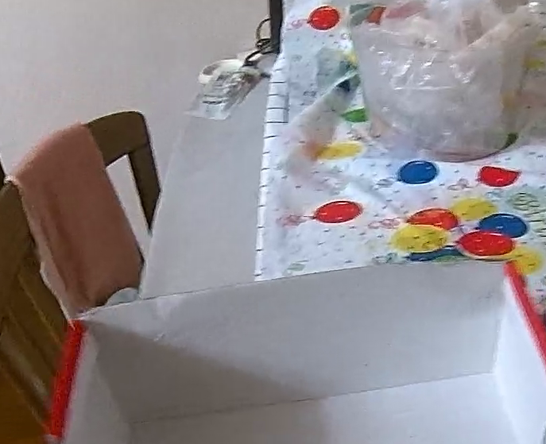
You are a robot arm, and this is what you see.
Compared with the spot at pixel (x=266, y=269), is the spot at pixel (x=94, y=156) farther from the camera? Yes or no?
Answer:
Yes
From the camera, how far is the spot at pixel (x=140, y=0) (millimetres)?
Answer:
1046 mm
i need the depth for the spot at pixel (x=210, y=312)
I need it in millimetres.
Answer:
369 mm
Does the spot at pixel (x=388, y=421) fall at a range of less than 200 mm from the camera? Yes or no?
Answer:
No
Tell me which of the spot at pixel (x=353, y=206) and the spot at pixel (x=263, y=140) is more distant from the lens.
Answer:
The spot at pixel (x=263, y=140)
